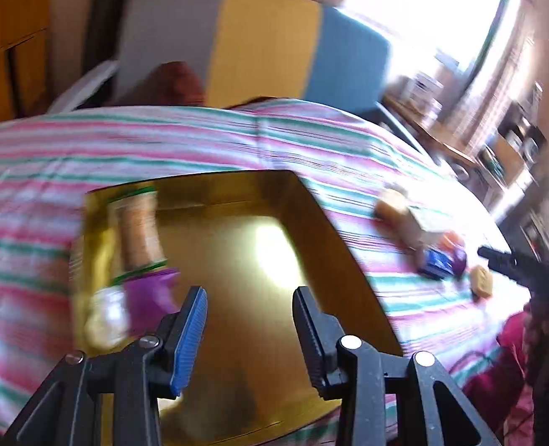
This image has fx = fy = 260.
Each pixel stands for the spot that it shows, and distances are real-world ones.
Straight-line distance, the spot at 457,243 to the spot at 239,6? -> approx. 99.5 cm
Which has the larger distance to the camera, the spot at 457,243 or the spot at 239,6? -> the spot at 239,6
What depth does the camera see the spot at 242,411 at? -> approx. 18.3 cm
Where along the depth axis is the spot at 44,287, counting from the camera? -> approx. 18.7 cm
What's the range from the camera to the spot at 234,434? -> approx. 16.6 cm
